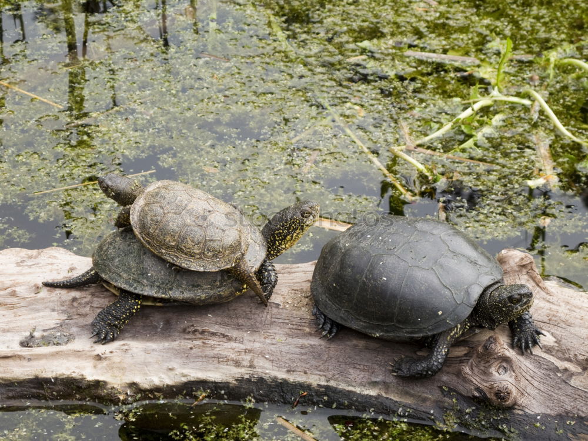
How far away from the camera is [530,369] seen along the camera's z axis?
2781 millimetres

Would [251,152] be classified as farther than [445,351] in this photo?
Yes

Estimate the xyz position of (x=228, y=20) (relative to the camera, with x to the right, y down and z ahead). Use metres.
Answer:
(-0.69, -2.11, 6.16)

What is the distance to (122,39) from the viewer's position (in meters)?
5.81

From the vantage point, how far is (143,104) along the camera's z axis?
5121mm

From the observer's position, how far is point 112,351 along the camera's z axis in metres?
2.92

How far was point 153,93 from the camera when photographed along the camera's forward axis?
5238mm

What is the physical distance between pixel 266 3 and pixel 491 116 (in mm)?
2832

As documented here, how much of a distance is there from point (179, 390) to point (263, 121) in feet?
8.93

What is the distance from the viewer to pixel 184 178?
14.7ft

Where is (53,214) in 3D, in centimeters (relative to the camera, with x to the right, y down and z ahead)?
(-173, -4, 420)

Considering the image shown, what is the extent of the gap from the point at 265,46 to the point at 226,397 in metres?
3.88

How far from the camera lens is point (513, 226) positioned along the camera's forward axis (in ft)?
13.8

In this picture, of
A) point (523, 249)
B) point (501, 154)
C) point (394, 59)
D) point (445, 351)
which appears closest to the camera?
point (445, 351)

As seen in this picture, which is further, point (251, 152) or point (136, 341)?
point (251, 152)

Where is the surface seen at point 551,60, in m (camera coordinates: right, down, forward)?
(2.34, -1.45, 5.29)

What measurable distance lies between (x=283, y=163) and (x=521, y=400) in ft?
8.52

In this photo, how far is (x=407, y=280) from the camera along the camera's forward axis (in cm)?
277

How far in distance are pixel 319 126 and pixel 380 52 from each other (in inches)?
52.1

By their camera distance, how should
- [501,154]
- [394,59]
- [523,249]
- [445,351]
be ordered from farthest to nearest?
[394,59]
[501,154]
[523,249]
[445,351]

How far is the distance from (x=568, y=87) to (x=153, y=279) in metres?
4.41

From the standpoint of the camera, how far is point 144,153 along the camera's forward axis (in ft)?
15.4

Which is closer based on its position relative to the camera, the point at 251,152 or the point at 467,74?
the point at 251,152
